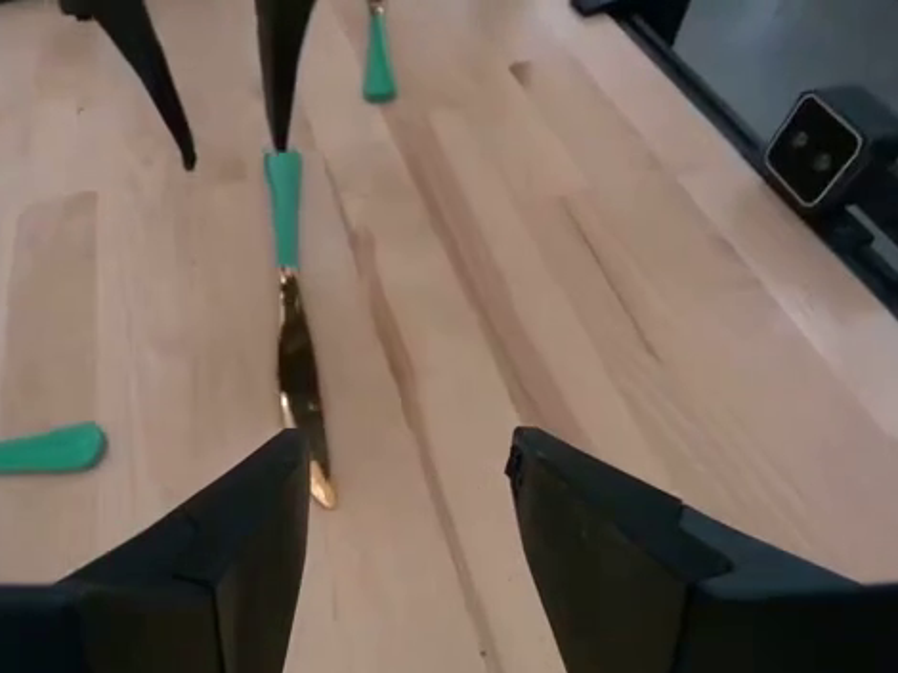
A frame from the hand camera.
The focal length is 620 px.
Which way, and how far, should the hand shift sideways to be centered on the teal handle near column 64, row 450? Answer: Left: 0.142 meters
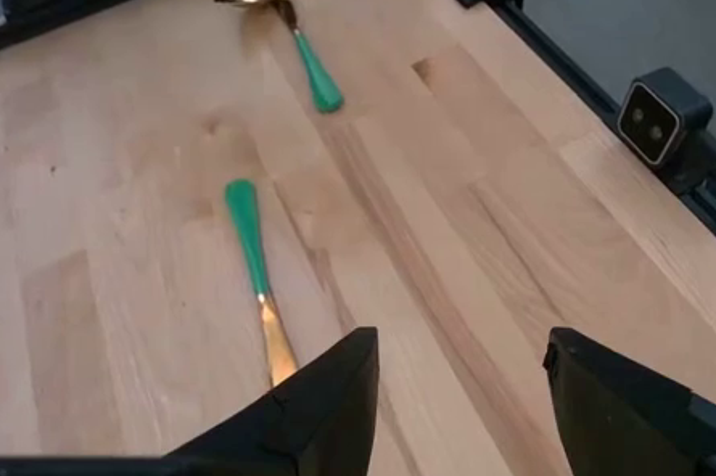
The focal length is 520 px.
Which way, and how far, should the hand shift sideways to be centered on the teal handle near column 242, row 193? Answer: Left: 0.141 meters
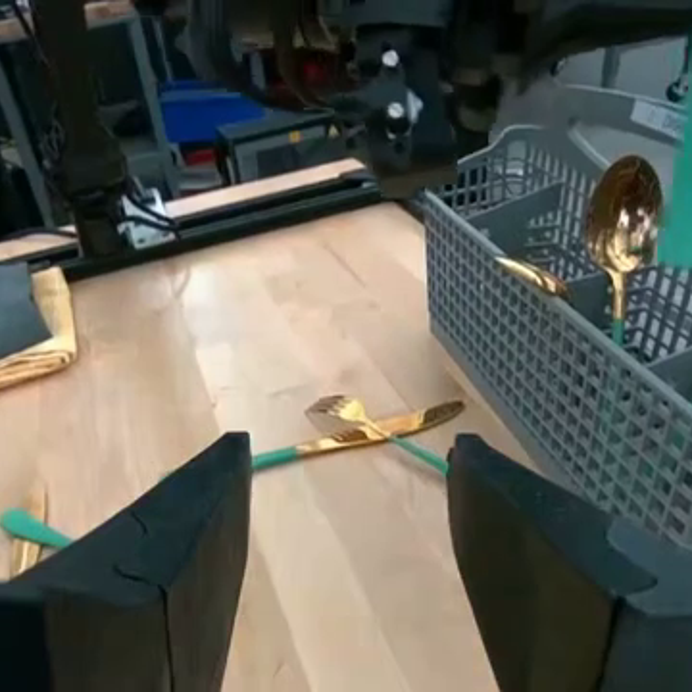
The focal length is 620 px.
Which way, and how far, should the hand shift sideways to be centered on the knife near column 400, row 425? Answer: Right: 0.067 meters
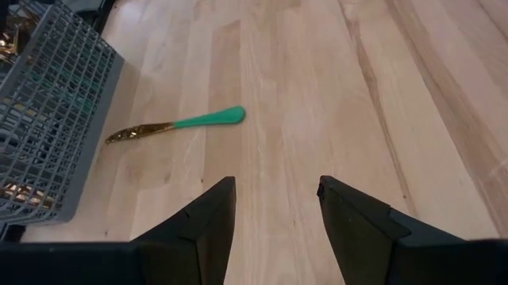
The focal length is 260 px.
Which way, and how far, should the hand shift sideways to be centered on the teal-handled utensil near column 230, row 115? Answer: Left: 0.041 meters
